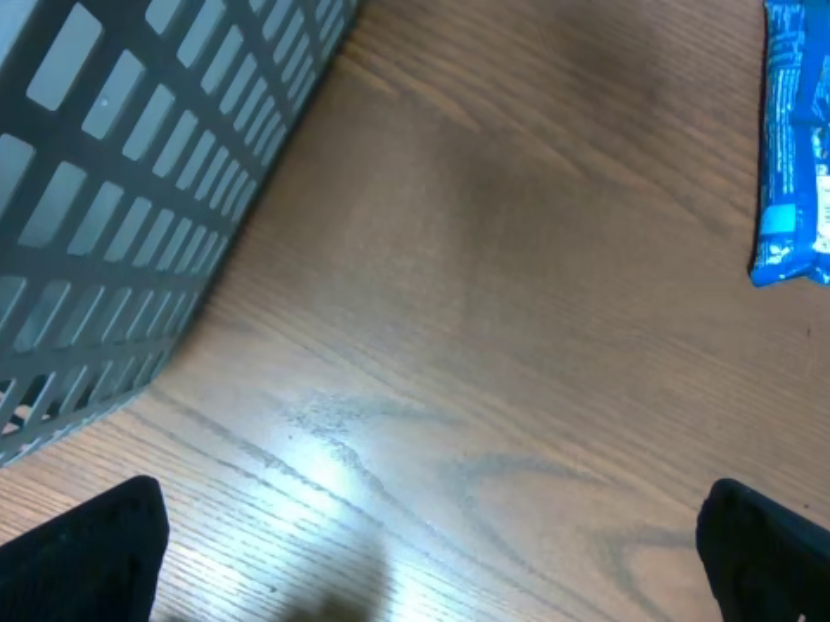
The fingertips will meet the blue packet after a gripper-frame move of 0.249 m right, 0.080 m up and 0.332 m forward.
